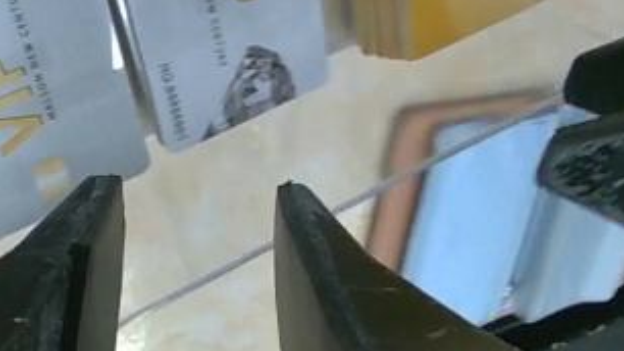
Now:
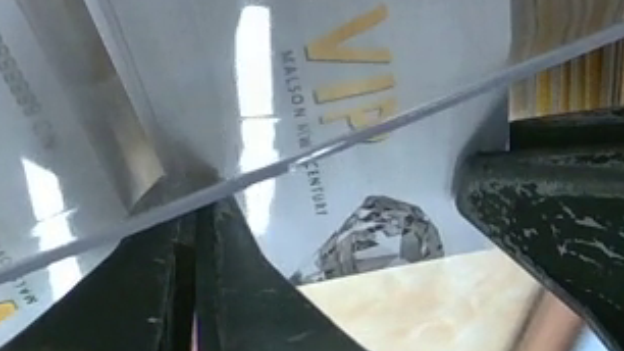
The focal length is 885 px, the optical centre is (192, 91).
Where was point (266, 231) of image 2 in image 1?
[199, 73]
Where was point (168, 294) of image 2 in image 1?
on the gripper
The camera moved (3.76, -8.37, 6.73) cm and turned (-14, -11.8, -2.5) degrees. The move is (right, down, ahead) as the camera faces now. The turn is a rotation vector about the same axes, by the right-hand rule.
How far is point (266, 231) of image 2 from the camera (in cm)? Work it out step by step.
In image 1: (199, 73)
Lens distortion: small
Without the rotation = (199, 73) rotated by (14, 11.8, 2.5) degrees = (395, -148)
Disparity in y = -148 - 231 = -379 px
Pixels from centre = -148 - 91 = -239 px
Depth = (focal length × move down - pixels from centre × move ahead) / disparity = (885 × (-8.37) - (-239) × 6.73) / (-379) = (-7407.45 - (-1608.47)) / (-379) = -5798.98 / (-379) = 15.3 cm
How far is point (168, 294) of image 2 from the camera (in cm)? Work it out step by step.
In image 1: it moves with the camera, so can't triangulate
Depth ≈ 9.4 cm
